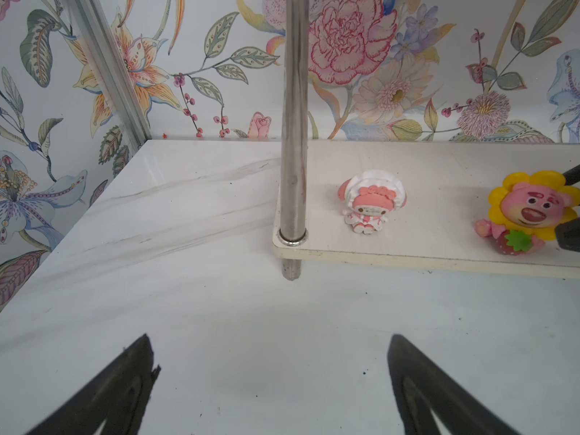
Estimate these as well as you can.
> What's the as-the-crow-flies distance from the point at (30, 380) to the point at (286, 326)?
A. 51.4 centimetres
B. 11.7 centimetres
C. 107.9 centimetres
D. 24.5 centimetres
D
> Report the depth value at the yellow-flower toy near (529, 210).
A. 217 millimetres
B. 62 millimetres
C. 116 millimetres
A
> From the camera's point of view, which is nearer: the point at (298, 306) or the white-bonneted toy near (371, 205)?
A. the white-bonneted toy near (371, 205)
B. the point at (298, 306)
A
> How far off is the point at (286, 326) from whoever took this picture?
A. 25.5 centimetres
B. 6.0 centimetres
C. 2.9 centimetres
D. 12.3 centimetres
A
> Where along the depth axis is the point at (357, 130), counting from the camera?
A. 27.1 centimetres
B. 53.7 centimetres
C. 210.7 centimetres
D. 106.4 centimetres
B
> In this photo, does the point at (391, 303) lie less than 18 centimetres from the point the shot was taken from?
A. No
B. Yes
A
